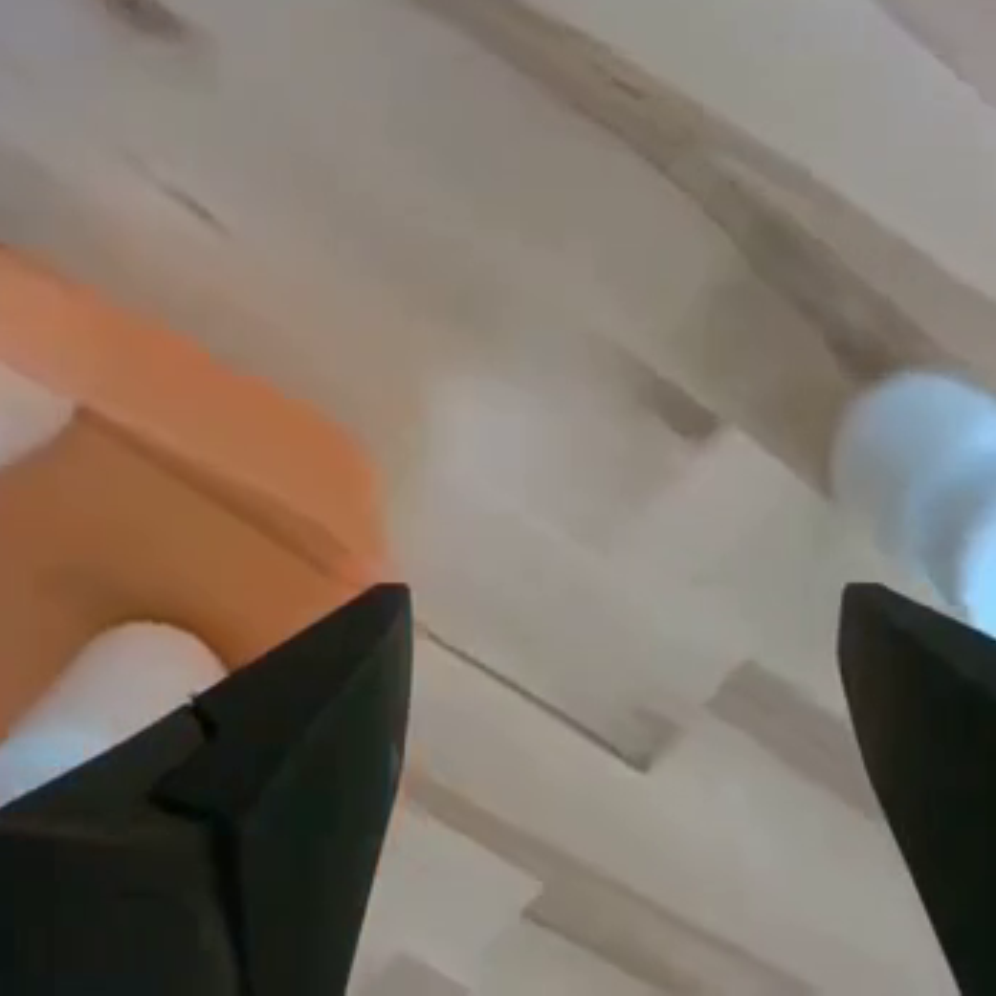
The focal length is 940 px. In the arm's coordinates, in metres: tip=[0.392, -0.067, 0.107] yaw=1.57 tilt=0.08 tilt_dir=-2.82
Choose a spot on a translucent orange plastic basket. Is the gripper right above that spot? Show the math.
Translucent orange plastic basket: at (193, 454)
Where the gripper would land: (618, 416)
Error right in the picture ≈ -0.100 m
Error up in the picture ≈ -0.008 m
Picture right, in the arm's axes = (cos(yaw), sin(yaw)) = (cos(1.57), sin(1.57)) = (0.001, 1.000)
Picture up, in the arm's axes = (-sin(yaw), cos(yaw)) = (-1.000, 0.001)
Move = error right × picture right + error up × picture up = -0.100 × (0.001, 1.000) + (-0.008) × (-1.000, 0.001) = (0.008, -0.100) m
Target = tip + move = (0.392, -0.067) + (0.008, -0.100) = (0.400, -0.167) m
Distance to move = √(0.008² + (-0.100)²) = 0.100 m
Lined up (within 0.02 m)? 0.100 ≥ 0.02, so no
